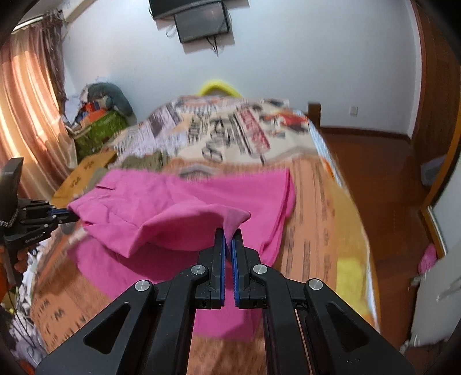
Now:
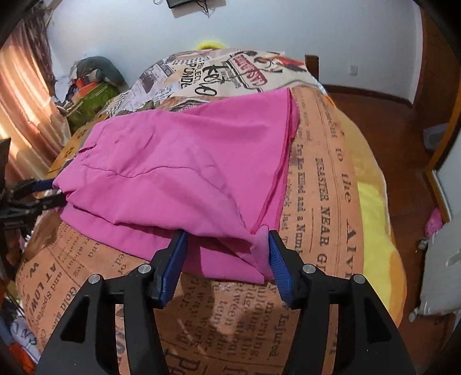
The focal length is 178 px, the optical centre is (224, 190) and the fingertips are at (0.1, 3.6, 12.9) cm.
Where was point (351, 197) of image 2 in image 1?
[330, 275]
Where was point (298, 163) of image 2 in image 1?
[288, 248]
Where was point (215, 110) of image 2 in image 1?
[220, 186]
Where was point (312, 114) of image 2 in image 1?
[307, 194]
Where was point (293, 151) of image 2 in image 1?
[285, 236]
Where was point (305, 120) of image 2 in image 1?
[300, 201]
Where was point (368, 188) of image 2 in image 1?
[349, 263]
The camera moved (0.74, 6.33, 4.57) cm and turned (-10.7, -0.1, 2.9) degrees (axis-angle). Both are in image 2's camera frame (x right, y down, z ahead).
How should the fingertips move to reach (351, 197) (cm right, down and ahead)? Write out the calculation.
In image 1: (330, 275)
Lens distortion: too large to triangulate
Depth by eye ≈ 15.3 cm
Right of the camera ≈ 13.4 cm
Down from the camera ≈ 0.7 cm
Offset = (right, down, depth) - fingertips = (13.4, 0.7, 15.3) - (0.1, 3.6, 12.9) = (13.3, -2.9, 2.4) cm
Between the fingers? no
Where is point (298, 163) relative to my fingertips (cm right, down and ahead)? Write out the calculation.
In image 1: (288, 248)
Lens distortion: too large to triangulate
Depth by eye ≈ 19.5 cm
Right of the camera ≈ 8.6 cm
Down from the camera ≈ -3.2 cm
Offset = (right, down, depth) - fingertips = (8.6, -3.2, 19.5) - (0.1, 3.6, 12.9) = (8.5, -6.8, 6.6) cm
Between the fingers? no
